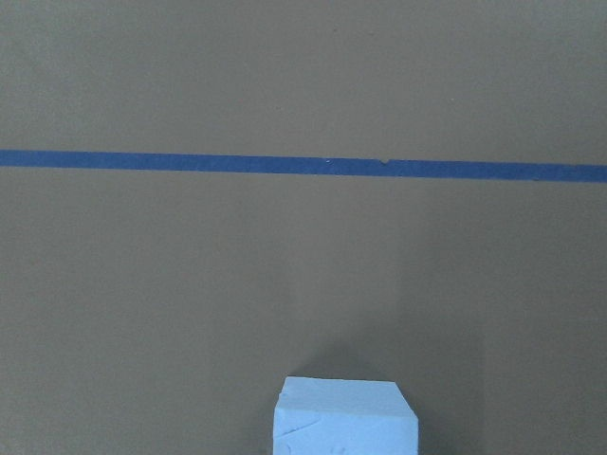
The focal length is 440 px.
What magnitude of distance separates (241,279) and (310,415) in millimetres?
91

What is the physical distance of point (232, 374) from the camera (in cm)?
24.4

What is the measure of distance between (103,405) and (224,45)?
0.217 metres

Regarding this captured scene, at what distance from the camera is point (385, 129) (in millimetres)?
250

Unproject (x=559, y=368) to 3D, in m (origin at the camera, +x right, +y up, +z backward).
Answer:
(0.137, -0.075, -0.235)

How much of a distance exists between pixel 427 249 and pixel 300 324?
0.082 meters

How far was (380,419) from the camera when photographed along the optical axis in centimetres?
17.8

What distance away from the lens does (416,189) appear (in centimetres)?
24.7

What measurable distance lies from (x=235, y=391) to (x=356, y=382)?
67 mm

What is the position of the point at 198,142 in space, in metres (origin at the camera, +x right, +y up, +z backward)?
(-0.061, 0.050, -0.255)

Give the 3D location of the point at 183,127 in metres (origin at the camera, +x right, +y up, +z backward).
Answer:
(-0.070, 0.059, -0.256)

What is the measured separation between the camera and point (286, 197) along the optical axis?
250mm

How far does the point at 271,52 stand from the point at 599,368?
252 mm

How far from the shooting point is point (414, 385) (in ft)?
0.782

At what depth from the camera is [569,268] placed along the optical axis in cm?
23.9

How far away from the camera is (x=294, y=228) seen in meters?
0.248

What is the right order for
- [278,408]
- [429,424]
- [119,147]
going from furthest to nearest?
[119,147] > [429,424] > [278,408]

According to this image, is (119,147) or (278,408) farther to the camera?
(119,147)

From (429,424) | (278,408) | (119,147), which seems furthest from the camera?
(119,147)

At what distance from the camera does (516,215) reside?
243 millimetres

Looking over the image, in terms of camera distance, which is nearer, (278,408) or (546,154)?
(278,408)

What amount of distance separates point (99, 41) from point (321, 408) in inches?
9.52

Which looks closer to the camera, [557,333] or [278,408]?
[278,408]
